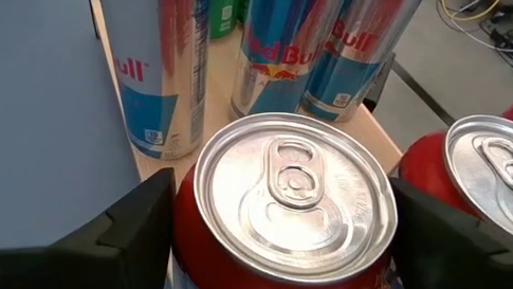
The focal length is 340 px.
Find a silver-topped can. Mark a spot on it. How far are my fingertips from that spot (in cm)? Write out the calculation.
Where the fingertips would meet: pixel (287, 193), depth ~ 10.9 cm
Silver-topped can: pixel (285, 209), depth ~ 8.3 cm
Ahead = object depth - fingertip depth = 8.3 - 10.9 = -2.6 cm
Right of the fingertips ~ -0.3 cm
Down from the fingertips ~ -0.1 cm
Total distance = sqrt(ahead**2 + right**2 + down**2) = sqrt((-2.6)**2 + (-0.3)**2 + (-0.1)**2) = 2.6 cm
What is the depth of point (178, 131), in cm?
19.9
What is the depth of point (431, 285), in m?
0.081
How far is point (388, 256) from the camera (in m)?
0.088
